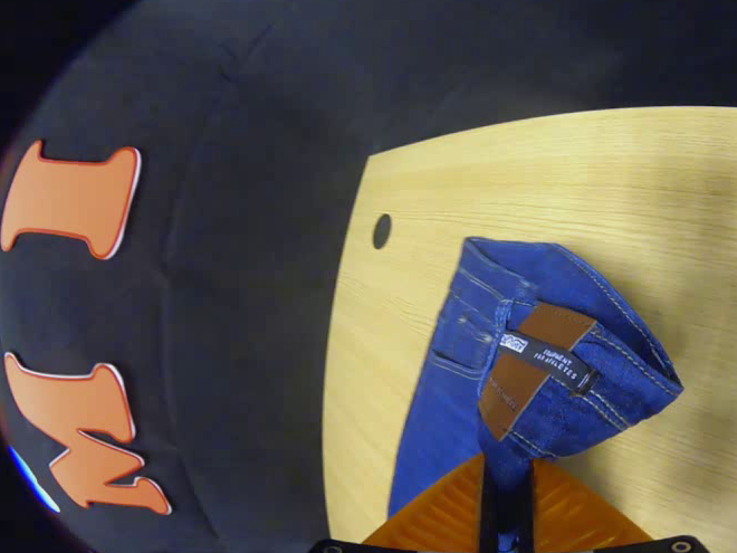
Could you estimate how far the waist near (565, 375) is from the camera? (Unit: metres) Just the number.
0.13

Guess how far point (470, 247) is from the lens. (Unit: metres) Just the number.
0.34

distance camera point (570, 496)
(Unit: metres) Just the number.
0.08

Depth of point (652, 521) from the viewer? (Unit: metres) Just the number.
0.14

